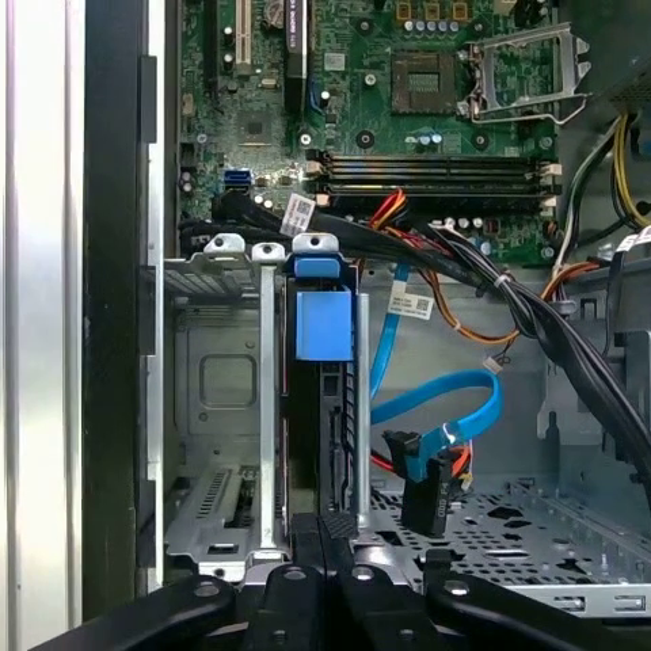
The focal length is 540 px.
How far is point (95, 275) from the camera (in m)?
0.185
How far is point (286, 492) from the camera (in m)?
0.207
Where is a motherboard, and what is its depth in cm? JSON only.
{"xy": [324, 101], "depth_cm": 33.9}
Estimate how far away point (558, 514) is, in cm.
29.1
